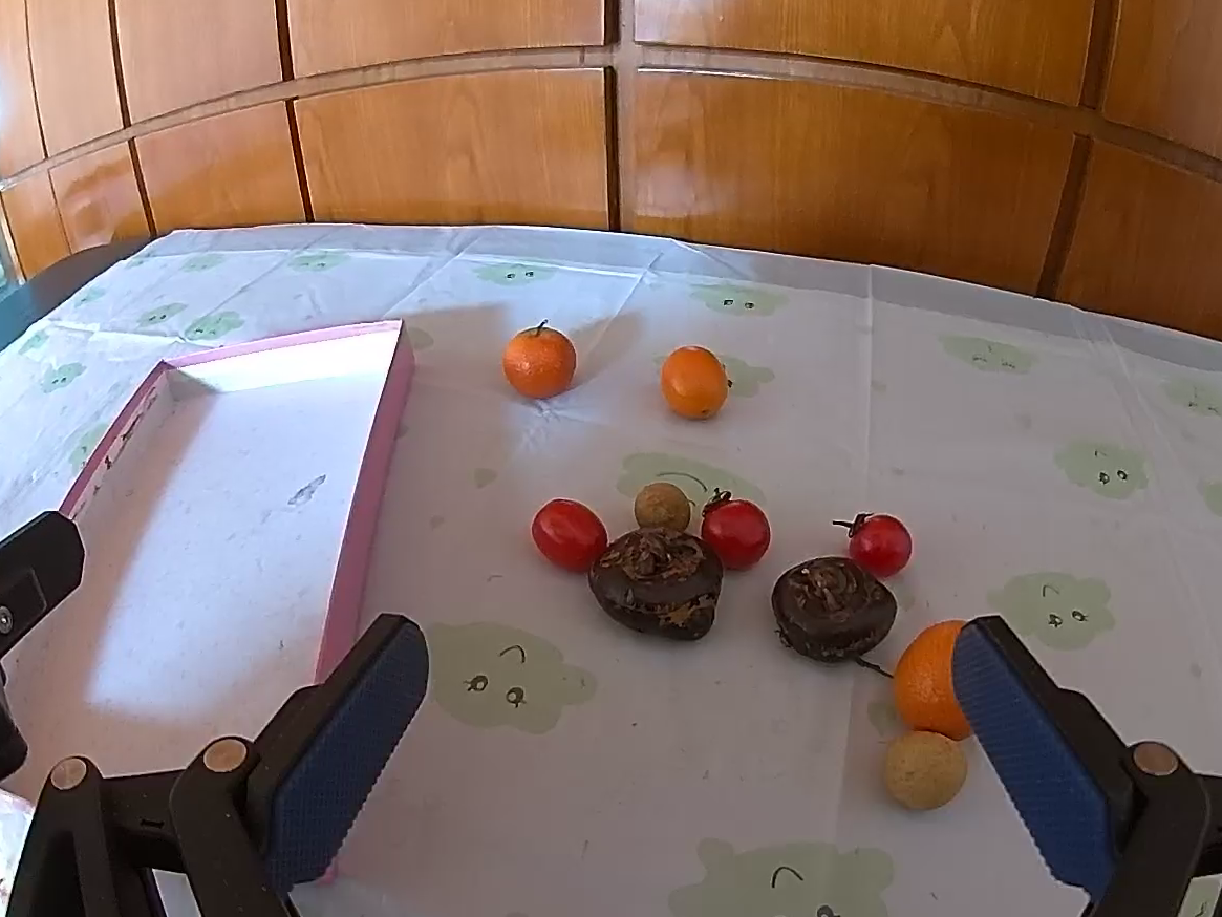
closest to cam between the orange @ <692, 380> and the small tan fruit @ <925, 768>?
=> small tan fruit
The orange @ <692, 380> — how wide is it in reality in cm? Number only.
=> 3.5
